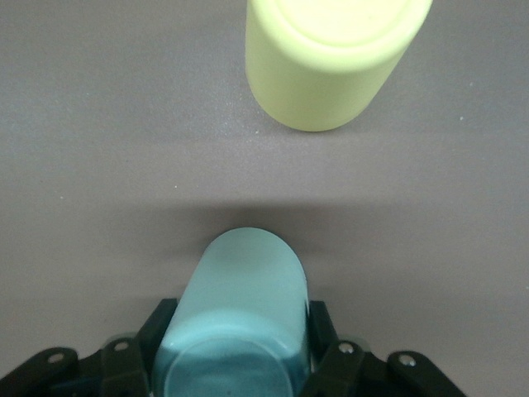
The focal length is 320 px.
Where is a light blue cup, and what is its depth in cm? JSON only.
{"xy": [234, 342], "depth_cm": 11.0}
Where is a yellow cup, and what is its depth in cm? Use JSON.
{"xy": [322, 57], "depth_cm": 9.8}
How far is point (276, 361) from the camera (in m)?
0.111
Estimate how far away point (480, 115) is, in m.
0.174
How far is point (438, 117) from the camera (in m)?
0.175
